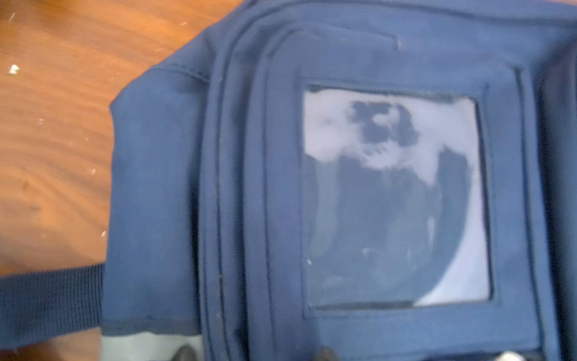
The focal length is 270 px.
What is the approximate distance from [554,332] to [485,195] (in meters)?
0.055

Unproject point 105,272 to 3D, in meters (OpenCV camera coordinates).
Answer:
(-0.065, 0.031, 0.088)

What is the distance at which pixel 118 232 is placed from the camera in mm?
90

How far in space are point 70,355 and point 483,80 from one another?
0.210 meters

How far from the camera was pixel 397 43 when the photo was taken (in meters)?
0.132

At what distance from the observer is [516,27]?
0.491 ft

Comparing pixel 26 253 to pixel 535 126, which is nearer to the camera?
pixel 26 253

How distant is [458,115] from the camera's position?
134 millimetres

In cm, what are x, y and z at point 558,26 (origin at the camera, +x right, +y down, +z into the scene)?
(13.1, -7.1, 15.5)

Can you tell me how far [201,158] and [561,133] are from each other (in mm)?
157

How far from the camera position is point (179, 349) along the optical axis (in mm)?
76

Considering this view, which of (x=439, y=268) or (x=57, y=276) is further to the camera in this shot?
(x=439, y=268)

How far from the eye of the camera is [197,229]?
0.096 metres

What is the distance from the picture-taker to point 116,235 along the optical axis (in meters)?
0.090

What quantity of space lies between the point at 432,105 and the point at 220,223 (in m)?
0.105

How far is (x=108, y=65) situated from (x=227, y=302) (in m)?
0.117

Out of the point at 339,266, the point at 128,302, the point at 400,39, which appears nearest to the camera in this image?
the point at 128,302

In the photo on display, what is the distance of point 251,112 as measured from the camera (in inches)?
4.02

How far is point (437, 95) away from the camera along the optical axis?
13.3cm

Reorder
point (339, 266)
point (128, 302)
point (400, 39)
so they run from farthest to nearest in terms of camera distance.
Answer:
point (400, 39)
point (339, 266)
point (128, 302)

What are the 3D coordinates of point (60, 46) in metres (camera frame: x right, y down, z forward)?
(-0.109, -0.060, 0.116)

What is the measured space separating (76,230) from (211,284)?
0.218ft
